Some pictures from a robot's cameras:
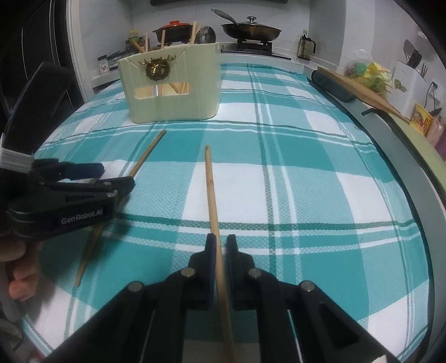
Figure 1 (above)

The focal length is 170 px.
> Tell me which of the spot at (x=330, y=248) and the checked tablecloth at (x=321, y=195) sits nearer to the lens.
The spot at (x=330, y=248)
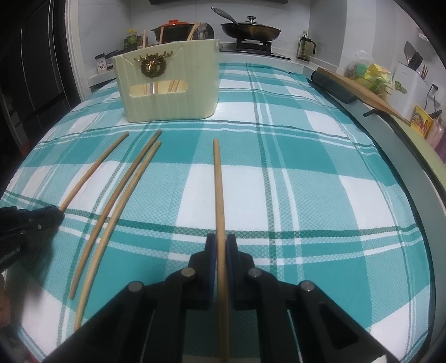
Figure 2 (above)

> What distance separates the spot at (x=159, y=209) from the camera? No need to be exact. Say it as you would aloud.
One hundred forty-six millimetres
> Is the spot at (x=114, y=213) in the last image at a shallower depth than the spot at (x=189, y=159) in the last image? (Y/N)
Y
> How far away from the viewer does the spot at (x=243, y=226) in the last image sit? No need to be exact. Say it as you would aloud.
One hundred thirty-seven millimetres
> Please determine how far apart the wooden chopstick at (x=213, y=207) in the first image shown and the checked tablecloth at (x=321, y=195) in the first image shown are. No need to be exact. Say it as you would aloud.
One hundred fifteen millimetres
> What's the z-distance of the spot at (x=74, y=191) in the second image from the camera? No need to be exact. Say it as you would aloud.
One hundred fifty-six millimetres
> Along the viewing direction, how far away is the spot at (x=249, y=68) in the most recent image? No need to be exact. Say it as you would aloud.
Five hundred twenty-one millimetres
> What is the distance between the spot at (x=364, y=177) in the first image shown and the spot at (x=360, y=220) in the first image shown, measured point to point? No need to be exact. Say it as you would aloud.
Eighty-three millimetres
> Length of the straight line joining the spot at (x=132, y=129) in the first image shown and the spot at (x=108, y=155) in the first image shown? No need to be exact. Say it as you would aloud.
Sixty-eight millimetres
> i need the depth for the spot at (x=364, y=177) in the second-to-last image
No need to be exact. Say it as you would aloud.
One hundred seventy-nine millimetres
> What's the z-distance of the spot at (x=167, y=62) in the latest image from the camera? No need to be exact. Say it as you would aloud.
One hundred seventy-one millimetres
